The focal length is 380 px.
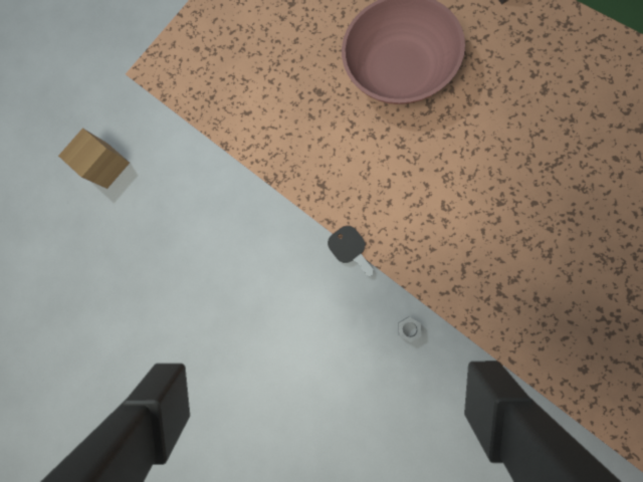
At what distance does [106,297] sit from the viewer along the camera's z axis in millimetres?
325

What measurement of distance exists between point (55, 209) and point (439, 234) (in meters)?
0.342

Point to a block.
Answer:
(93, 159)

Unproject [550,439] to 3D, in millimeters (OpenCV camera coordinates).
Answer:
(47, 41, 77)

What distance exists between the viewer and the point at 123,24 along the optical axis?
374 millimetres

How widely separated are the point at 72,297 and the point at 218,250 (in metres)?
0.137

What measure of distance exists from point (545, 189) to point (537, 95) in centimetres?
7.8

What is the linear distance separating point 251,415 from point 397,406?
11.2 cm

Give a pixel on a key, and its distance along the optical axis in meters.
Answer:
(349, 247), 0.299 meters

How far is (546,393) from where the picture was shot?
0.265m

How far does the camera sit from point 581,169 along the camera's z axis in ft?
0.946

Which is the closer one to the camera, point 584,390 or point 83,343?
point 584,390

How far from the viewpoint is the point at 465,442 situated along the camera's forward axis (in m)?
0.269

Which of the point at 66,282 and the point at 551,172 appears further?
the point at 66,282

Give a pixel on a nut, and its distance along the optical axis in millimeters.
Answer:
(417,332), 278 millimeters

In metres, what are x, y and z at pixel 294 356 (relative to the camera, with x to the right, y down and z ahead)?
(-0.021, 0.091, 0.295)

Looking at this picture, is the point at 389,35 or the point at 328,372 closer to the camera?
the point at 328,372

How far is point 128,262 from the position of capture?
0.328m

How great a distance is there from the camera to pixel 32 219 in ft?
1.144

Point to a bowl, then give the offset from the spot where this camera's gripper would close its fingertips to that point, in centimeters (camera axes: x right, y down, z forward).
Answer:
(403, 49), offset (6.8, -20.6, 21.2)

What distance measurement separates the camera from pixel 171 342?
1.019 ft
